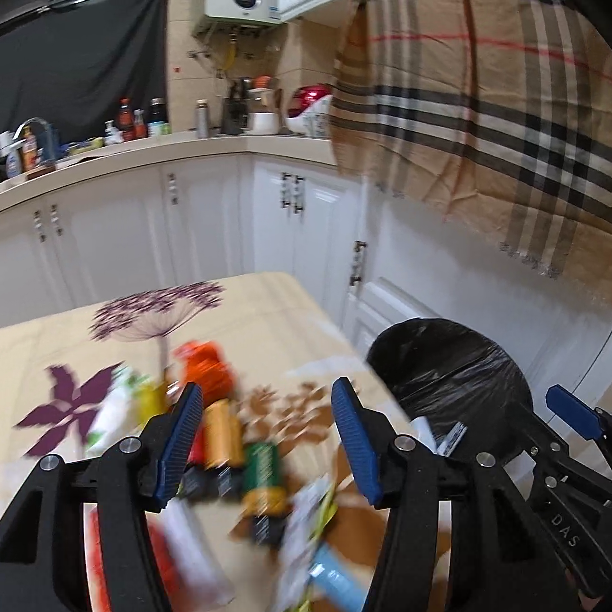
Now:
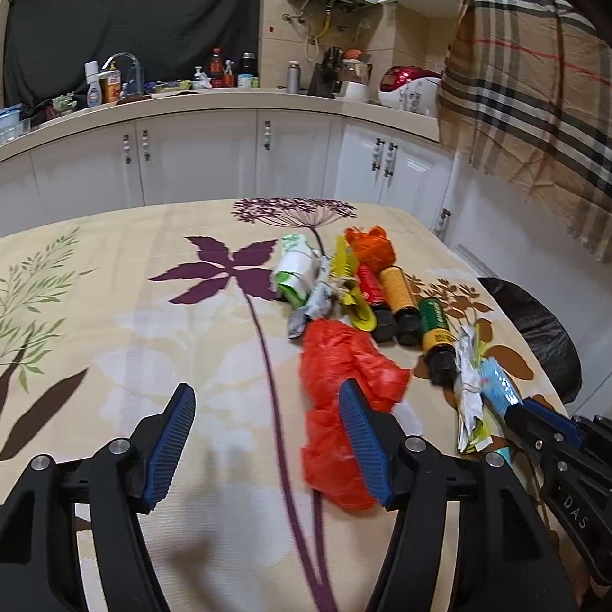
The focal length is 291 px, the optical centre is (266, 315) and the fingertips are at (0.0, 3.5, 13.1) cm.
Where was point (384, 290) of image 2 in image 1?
[202, 437]
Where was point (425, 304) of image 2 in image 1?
[250, 453]
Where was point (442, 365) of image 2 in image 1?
[260, 534]
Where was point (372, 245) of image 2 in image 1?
[197, 374]
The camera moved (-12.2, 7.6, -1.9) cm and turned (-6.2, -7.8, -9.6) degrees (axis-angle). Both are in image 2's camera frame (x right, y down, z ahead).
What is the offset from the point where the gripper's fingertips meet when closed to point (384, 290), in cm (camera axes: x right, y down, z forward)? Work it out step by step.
Match in image 1: (202, 437)
Lens distortion: too large to triangulate
Estimated depth: about 22.1 cm
Right of the camera: about 9.5 cm
Down from the camera: about -2.1 cm
From the fingertips = (right, down, depth) - fingertips = (9.5, -2.1, 22.1) - (0.0, 3.5, 13.1) = (9.5, -5.6, 9.0) cm
Would closing now pinch that exact spot? no
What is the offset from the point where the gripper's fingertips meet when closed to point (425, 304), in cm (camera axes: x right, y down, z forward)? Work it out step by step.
Match in image 1: (250, 453)
Lens distortion: too large to triangulate
Estimated depth: about 20.3 cm
Right of the camera: about 12.4 cm
Down from the camera: about -0.9 cm
From the fingertips = (right, down, depth) - fingertips = (12.4, -0.9, 20.3) - (0.0, 3.5, 13.1) = (12.4, -4.4, 7.2) cm
Would closing now pinch that exact spot? no
